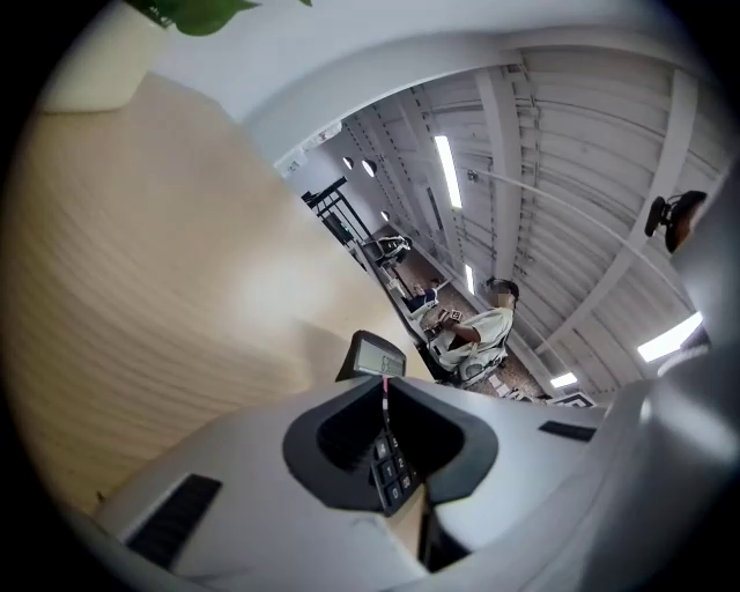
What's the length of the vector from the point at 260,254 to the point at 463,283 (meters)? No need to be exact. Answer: 5.0
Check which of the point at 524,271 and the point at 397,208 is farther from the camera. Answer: point at 397,208
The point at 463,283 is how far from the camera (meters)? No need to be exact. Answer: 4.6
